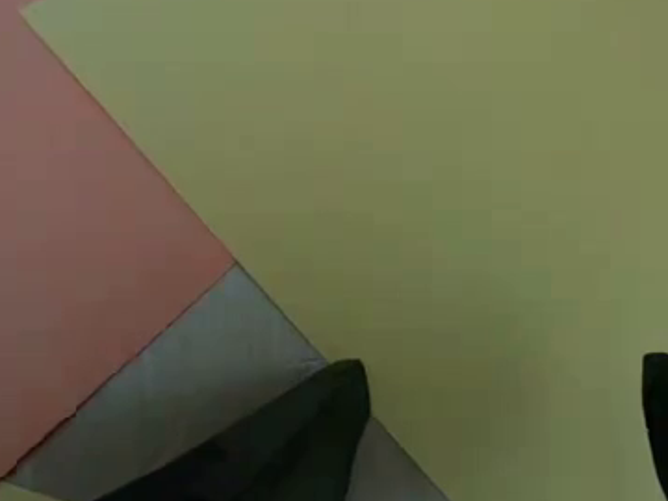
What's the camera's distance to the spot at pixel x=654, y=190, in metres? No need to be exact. 0.12 metres
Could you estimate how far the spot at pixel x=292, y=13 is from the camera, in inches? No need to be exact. 5 inches
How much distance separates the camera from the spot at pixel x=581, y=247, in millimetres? 119 millimetres
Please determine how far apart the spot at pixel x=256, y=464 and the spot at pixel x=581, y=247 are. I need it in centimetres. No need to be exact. 8 centimetres
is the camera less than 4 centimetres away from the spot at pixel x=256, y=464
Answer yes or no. no
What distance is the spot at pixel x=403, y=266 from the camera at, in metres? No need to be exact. 0.11 metres
